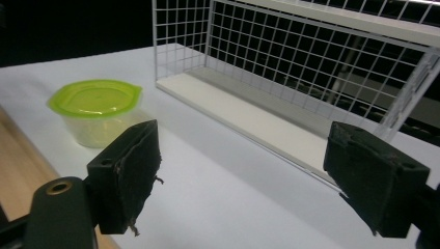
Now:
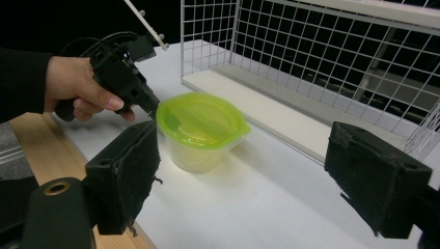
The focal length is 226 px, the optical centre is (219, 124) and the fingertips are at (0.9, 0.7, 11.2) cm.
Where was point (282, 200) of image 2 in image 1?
[253, 199]
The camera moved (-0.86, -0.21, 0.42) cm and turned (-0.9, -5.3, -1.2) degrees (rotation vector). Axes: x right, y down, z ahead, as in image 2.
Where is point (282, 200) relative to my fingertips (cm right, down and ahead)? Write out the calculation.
Same point in image 1: (253, 199)
Lens distortion: small
Corrected for the turn = (253, 199) rotated by (0.9, 5.3, 1.2) degrees = (273, 197)
Parallax in x = 273 − 282 = -9 px, too small to triangulate
Estimated depth ≈ 26.2 cm
Right of the camera = (x − centre x) × depth / focal length = (282 − 219) × 26.2 / 226 = 7.3 cm
Down from the camera = (y − centre y) × depth / focal length = (200 − 124) × 26.2 / 226 = 8.8 cm
From the fingertips = (right, down, depth) − fingertips = (7.3, 8.8, 26.2) − (0.9, 0.7, 11.2) = (6.4, 8.1, 15.0) cm
Would the fingertips close on that exact spot? no
